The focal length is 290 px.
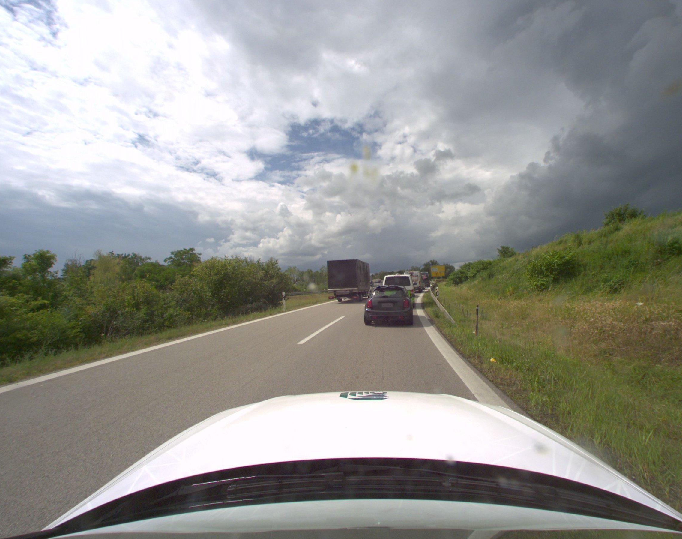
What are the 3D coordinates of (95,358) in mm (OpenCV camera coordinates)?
(-5248, 1892, 6528)

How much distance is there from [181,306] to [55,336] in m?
9.72

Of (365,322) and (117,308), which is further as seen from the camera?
(117,308)

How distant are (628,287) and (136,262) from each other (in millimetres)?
92863

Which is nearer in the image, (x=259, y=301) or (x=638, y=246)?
(x=638, y=246)

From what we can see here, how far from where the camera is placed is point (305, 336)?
8.43 m

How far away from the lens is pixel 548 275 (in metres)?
16.4

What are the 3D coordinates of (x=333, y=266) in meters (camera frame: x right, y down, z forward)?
(-0.48, -0.20, 21.62)

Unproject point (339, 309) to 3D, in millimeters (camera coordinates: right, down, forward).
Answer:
(-28, 2293, 16680)

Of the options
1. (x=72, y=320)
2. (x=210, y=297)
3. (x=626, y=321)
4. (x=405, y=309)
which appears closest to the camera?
(x=626, y=321)

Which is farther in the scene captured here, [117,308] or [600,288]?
[117,308]

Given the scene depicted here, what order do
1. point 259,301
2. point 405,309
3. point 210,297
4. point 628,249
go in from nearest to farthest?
point 405,309
point 628,249
point 210,297
point 259,301

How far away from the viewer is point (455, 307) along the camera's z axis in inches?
580

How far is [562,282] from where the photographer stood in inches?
615

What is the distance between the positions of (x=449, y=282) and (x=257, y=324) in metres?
58.5

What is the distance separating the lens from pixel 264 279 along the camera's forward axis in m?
25.8

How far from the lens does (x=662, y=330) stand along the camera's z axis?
17.6ft

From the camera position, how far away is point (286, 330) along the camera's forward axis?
9523mm

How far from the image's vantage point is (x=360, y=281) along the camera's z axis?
863 inches

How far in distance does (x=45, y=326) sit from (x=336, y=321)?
392 inches

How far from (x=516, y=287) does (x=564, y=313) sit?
1307 centimetres

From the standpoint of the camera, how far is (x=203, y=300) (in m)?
20.5

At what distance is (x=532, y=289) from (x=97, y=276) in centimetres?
6968
